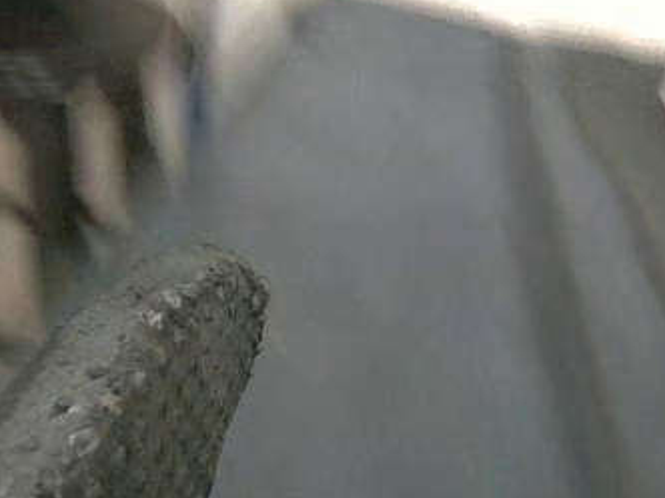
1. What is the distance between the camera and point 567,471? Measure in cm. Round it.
The depth is 30 cm.
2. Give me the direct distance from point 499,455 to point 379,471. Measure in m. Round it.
Best guess: 0.05 m.
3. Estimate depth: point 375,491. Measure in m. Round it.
0.28 m, roughly.
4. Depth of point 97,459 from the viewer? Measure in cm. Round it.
It's roughly 6 cm from the lens.
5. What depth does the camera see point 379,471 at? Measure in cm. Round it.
Roughly 28 cm.
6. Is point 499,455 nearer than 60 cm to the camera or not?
Yes.
